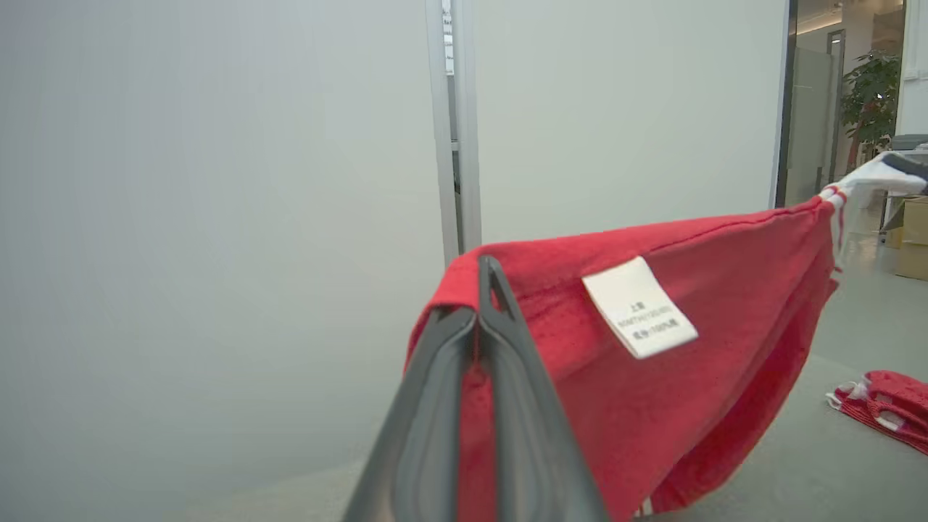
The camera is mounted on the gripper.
If the camera wanted to lean toward the garment seen at [749, 314], which way would it lean, left or right?
A) left B) right
Answer: B
Want the garment seen at [749, 314] farther from the image centre? Push it from which side, left or right?
A) right B) left
Answer: B
